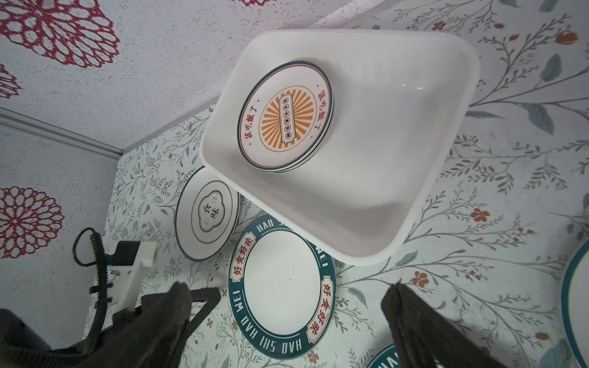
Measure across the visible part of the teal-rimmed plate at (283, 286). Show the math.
True span ≈ 18.0 cm
Edges: (231, 260), (328, 326)
Span in pixels = √((328 - 231)² + (326 - 260)²) = 117 px
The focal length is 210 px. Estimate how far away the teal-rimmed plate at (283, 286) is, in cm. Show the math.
Distance = focal length · true span / span in pixels = 210 · 18.0 / 117 = 32.3 cm
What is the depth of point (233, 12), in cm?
37.9
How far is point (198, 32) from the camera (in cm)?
40.6
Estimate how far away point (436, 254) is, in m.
0.23
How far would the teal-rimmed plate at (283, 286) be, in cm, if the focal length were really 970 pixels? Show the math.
Distance = focal length · true span / span in pixels = 970 · 18.0 / 117 = 149.2 cm
